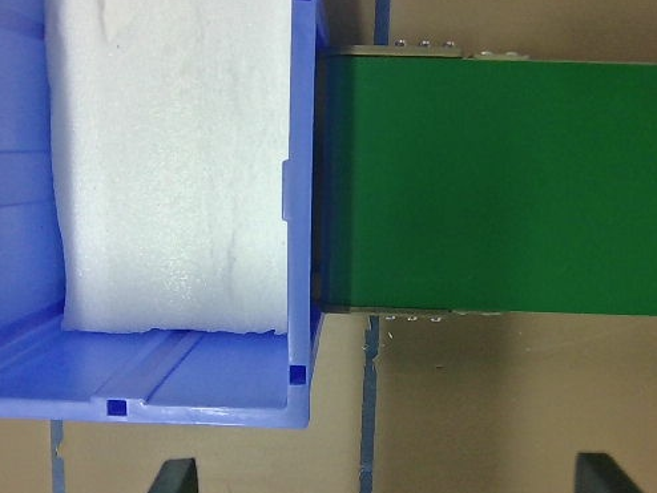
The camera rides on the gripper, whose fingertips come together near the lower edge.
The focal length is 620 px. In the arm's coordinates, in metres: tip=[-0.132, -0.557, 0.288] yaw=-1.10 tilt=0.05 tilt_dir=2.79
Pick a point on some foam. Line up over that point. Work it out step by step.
Foam: pixel (168, 31)
Where the gripper would land: (368, 294)
Error right in the picture ≈ -0.126 m
Error up in the picture ≈ 0.164 m
Picture right, in the arm's axes = (cos(yaw), sin(yaw)) = (cos(-1.10), sin(-1.10)) = (0.454, -0.891)
Picture up, in the arm's axes = (-sin(yaw), cos(yaw)) = (0.891, 0.454)
Move = error right × picture right + error up × picture up = -0.126 × (0.454, -0.891) + 0.164 × (0.891, 0.454) = (0.089, 0.187) m
New position = tip + move = (-0.132, -0.557) + (0.089, 0.187) = (-0.043, -0.370) m
Distance to move = √(0.089² + 0.187²) = 0.207 m
Lined up before moving (within 0.02 m)? 0.207 ≥ 0.02, so no
